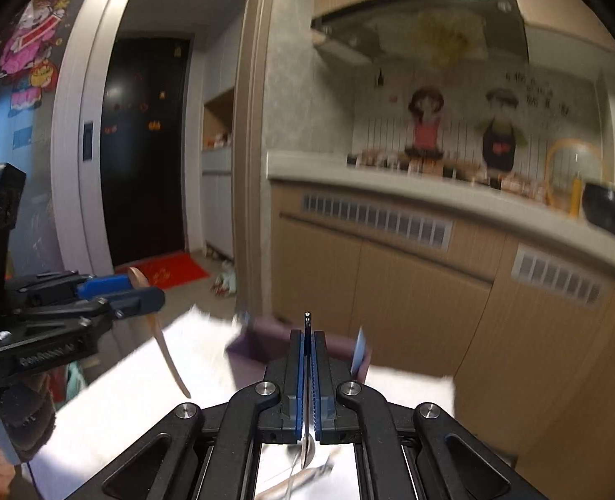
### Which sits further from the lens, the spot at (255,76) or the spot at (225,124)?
spot at (225,124)

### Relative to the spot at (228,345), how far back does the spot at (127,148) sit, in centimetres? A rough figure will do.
138

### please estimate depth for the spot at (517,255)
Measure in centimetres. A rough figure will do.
48

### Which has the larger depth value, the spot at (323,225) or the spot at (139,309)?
spot at (323,225)

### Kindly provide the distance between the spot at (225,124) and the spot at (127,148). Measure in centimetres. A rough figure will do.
93

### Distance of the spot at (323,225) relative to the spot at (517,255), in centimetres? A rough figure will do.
67

